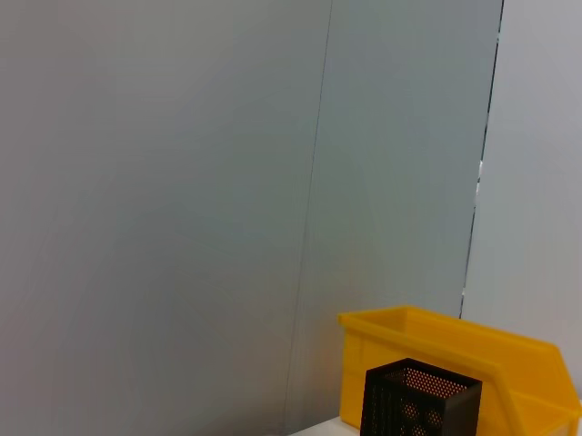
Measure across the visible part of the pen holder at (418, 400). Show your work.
True size ≈ 9.5 cm
Opposite edges: (364, 396), (480, 396)
Size in the image = 480 - 364 = 116 px
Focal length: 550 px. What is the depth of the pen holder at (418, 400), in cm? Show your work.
Depth = focal length · true size / size in the image = 550 · 9.5 / 116 = 45.0 cm
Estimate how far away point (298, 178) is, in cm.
59.9
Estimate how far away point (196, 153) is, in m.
0.506
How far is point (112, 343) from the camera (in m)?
0.471
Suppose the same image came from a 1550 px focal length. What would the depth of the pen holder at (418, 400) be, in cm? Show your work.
Depth = focal length · true size / size in the image = 1550 · 9.5 / 116 = 126.9 cm
